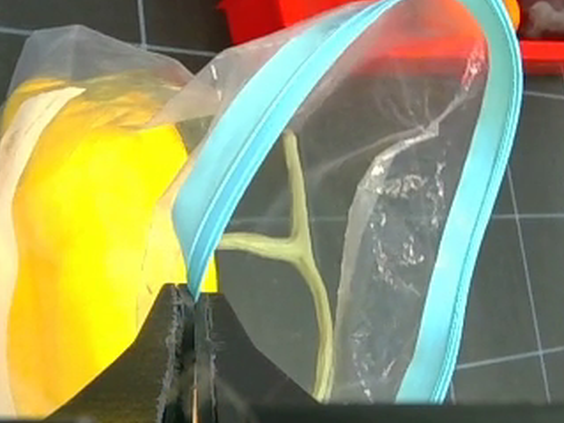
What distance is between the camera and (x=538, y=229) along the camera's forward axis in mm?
593

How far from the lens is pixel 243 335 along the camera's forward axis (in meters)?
0.117

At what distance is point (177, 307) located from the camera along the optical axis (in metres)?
0.134

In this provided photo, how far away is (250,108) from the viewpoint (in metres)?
0.148

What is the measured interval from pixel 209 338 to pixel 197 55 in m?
0.343

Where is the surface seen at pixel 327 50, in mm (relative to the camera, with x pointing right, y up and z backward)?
(10, 36, -157)

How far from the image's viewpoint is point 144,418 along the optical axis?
0.264 ft

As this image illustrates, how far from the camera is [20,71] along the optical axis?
1.171 ft

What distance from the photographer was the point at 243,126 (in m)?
0.146

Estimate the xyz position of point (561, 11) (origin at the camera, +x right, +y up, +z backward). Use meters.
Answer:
(0.213, 0.153, -0.557)

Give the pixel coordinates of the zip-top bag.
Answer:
(409,241)

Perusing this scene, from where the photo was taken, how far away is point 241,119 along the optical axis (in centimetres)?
14.7
